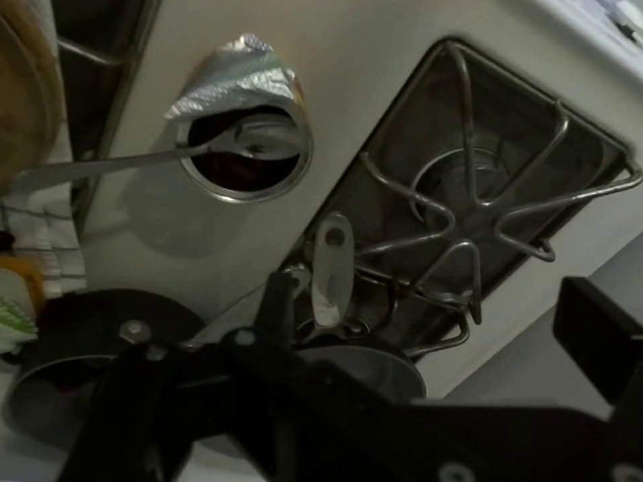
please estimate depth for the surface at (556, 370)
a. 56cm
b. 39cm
a.
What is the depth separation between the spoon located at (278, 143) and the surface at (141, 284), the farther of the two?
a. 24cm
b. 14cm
b.
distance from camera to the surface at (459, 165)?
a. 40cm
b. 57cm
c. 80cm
a.
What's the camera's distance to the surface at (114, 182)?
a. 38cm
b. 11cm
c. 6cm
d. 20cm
a.
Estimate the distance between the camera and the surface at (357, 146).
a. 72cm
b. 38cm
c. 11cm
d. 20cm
b.
